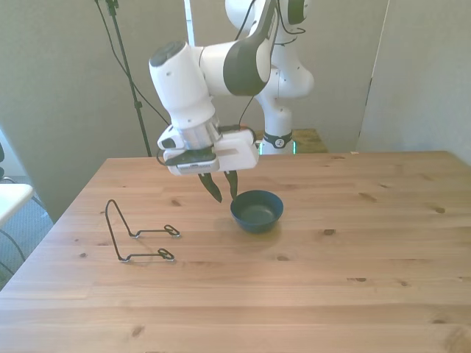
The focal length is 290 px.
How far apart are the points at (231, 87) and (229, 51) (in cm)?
6.1
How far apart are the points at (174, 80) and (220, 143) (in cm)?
14.8
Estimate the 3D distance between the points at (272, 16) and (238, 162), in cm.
29.9
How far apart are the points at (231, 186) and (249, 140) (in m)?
0.13
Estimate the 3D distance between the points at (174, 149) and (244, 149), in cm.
14.6
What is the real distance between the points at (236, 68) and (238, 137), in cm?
12.7
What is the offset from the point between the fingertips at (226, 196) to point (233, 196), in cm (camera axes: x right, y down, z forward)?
1.8, -0.2, -2.2
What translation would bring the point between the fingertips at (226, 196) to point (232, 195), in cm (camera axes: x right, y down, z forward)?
1.6, -0.5, -2.5
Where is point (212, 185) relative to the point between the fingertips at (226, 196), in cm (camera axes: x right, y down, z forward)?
-3.1, -2.7, -3.0
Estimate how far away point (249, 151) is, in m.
0.56
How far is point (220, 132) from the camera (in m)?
0.56
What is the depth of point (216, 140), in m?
0.56
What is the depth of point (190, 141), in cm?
54.2
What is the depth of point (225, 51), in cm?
50.3
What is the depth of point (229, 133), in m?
0.56
